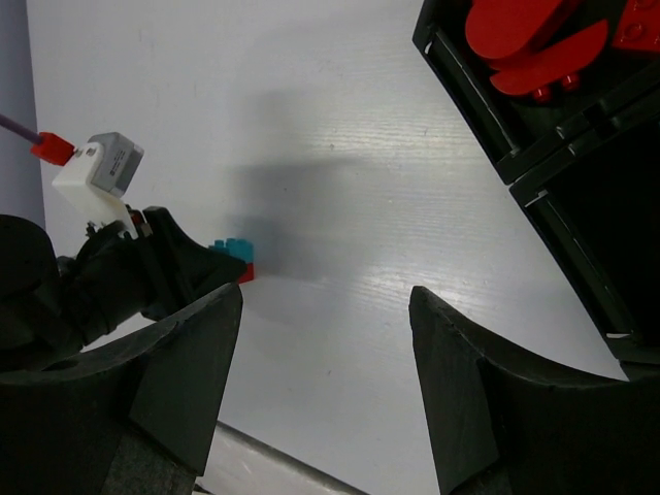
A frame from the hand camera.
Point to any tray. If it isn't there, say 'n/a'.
(608, 228)
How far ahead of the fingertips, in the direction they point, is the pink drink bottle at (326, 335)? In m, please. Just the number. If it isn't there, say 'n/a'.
n/a
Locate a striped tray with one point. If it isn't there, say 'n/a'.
n/a
